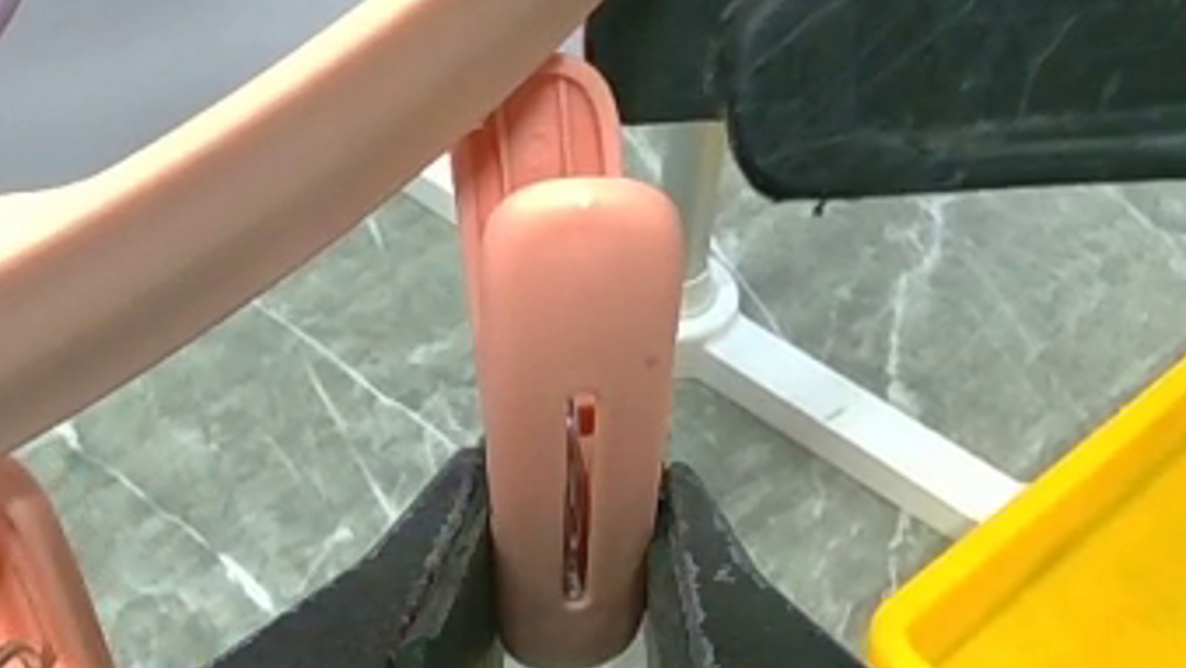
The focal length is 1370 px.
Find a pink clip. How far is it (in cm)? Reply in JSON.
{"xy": [568, 239], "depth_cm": 10.1}
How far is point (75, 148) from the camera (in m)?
0.580
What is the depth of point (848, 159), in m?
0.093
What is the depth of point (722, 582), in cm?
10.6
